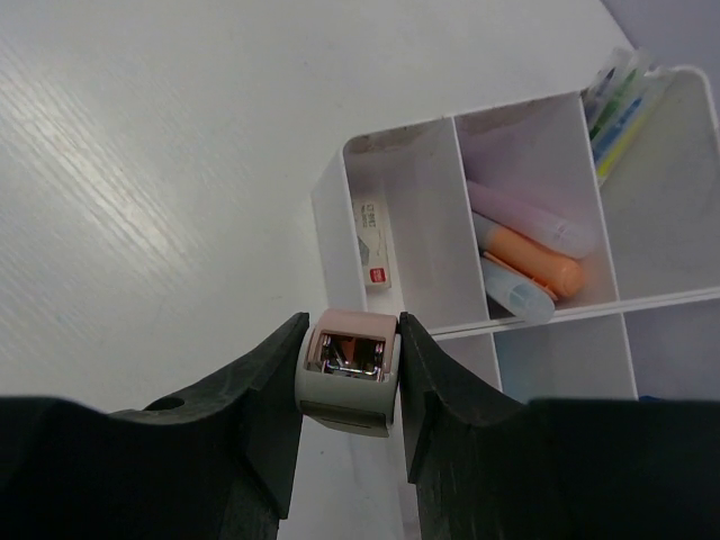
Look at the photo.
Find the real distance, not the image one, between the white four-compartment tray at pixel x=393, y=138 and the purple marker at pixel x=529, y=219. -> 0.073 metres
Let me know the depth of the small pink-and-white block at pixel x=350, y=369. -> 0.119 metres
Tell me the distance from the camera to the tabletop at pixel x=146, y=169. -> 0.236 metres
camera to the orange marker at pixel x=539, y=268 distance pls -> 0.193 metres
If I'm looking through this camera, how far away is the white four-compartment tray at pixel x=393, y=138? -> 0.206 metres
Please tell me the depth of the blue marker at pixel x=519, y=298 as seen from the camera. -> 0.176 metres
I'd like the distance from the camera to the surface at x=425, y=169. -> 0.218 metres
